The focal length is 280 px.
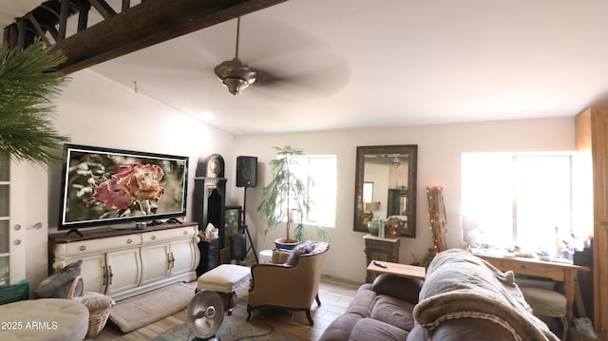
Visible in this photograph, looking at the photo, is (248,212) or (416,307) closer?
(416,307)

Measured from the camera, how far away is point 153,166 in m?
3.83

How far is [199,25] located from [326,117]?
2.88 metres

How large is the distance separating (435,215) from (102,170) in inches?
161

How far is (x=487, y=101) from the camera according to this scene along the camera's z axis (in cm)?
290

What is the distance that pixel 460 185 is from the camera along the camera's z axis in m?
3.57

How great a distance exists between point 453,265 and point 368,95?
194 cm

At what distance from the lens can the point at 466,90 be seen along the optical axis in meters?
2.74

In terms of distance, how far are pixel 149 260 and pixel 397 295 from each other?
299 centimetres

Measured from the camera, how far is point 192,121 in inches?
181

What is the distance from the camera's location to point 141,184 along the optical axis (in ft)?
12.1

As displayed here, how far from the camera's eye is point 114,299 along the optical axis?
10.6ft

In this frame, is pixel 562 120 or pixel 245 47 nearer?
pixel 245 47

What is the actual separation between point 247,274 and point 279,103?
2117mm

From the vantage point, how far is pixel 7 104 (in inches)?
16.2

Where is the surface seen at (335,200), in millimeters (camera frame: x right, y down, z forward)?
(503, 481, 4426)

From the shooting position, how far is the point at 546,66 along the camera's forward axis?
224cm

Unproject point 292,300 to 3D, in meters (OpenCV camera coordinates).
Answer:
(-0.12, 1.32, 2.85)

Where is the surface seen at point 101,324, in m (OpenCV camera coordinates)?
(-1.87, 1.42, 2.58)

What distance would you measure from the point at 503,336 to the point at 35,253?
12.7 ft

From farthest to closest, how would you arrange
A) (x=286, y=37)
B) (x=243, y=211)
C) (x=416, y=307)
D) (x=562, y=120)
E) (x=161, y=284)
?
(x=243, y=211) → (x=161, y=284) → (x=562, y=120) → (x=286, y=37) → (x=416, y=307)

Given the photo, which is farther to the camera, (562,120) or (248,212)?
(248,212)

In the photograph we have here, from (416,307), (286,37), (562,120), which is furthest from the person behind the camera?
(562,120)
